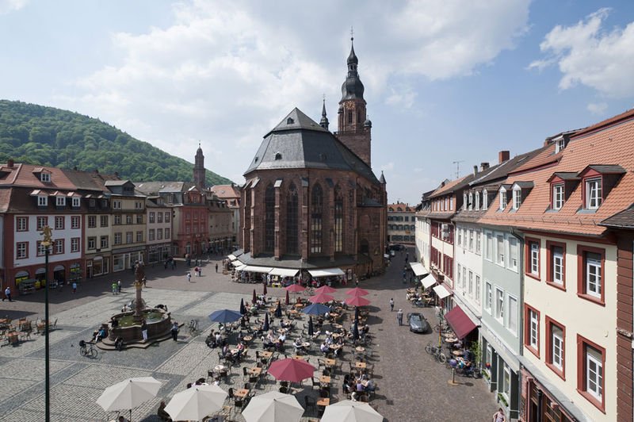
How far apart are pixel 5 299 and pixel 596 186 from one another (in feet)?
140

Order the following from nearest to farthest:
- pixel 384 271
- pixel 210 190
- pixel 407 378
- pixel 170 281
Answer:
pixel 407 378, pixel 170 281, pixel 384 271, pixel 210 190

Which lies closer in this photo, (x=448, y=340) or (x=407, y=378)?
(x=407, y=378)

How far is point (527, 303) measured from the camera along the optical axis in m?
12.8

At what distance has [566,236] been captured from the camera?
1015cm

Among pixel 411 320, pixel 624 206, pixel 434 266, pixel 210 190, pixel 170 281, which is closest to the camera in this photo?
pixel 624 206

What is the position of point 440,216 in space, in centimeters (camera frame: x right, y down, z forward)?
(1026, 43, 2841)

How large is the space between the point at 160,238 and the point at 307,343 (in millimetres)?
42415

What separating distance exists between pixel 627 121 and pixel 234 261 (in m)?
42.6

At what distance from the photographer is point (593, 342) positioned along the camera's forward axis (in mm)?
8766

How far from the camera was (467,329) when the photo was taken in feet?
60.5

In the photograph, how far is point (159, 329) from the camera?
21.9 m

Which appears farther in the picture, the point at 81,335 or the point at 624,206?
the point at 81,335

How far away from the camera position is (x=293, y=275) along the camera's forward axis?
38.7 meters

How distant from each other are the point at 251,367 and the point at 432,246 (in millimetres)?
22318

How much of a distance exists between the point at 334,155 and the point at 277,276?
58.0 feet

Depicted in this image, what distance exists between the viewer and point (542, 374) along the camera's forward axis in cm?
1139

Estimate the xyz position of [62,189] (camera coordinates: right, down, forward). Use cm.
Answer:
(-2843, -243, 3806)

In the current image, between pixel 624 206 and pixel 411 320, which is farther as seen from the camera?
pixel 411 320

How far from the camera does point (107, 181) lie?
46969 mm

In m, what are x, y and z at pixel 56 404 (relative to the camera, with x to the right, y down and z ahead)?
(-10.53, 7.84, 13.80)

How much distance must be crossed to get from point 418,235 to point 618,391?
43740 millimetres

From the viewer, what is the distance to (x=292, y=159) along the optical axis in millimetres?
44375
